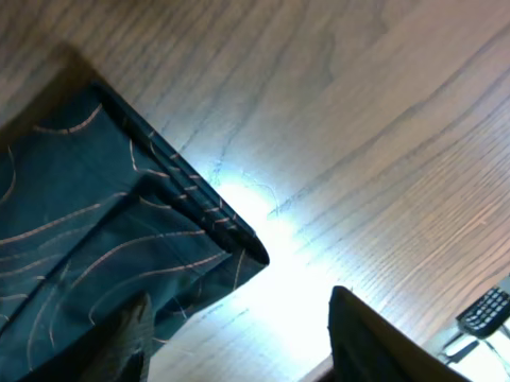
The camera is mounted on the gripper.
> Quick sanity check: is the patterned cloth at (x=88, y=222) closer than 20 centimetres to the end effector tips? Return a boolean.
true
